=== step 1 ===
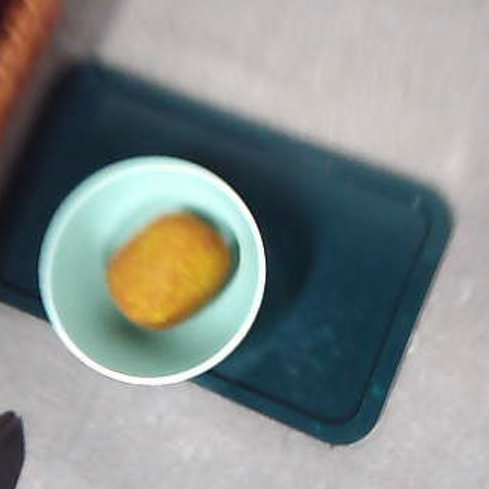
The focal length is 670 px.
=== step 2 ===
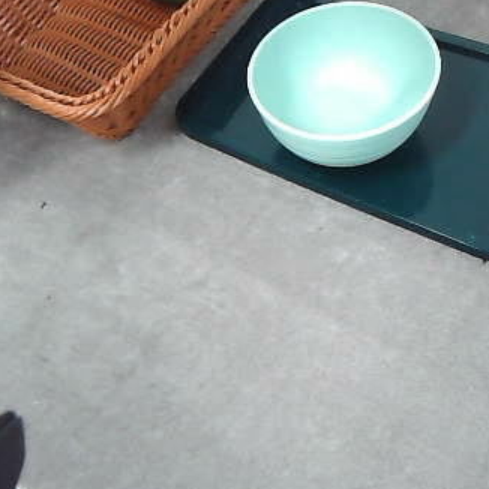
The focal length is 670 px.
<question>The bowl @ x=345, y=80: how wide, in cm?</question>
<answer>Around 12.2 centimetres.</answer>
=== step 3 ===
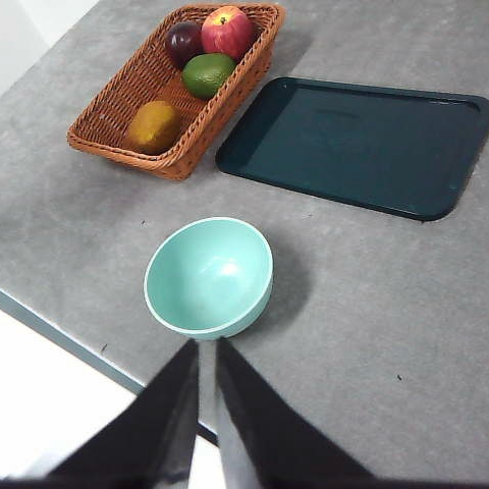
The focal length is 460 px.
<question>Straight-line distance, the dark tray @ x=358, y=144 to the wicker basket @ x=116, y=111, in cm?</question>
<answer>Around 32.6 centimetres.</answer>
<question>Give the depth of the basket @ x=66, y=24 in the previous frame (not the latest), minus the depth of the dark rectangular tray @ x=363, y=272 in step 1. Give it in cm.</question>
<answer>15.1 centimetres.</answer>
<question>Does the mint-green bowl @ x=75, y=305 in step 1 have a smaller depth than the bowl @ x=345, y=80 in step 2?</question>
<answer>Yes.</answer>
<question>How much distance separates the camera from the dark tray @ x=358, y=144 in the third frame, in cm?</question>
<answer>Around 49.8 centimetres.</answer>
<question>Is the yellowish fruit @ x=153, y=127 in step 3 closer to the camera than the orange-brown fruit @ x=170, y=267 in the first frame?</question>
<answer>No.</answer>
